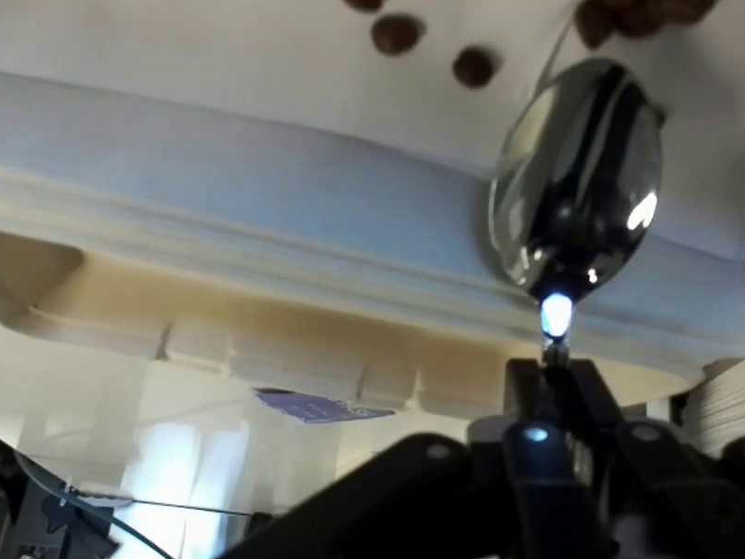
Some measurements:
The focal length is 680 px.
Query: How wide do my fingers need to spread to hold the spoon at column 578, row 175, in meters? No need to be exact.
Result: 0.04 meters.
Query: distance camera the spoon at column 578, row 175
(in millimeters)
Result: 139 millimeters.
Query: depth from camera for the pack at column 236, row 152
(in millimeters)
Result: 154 millimeters.
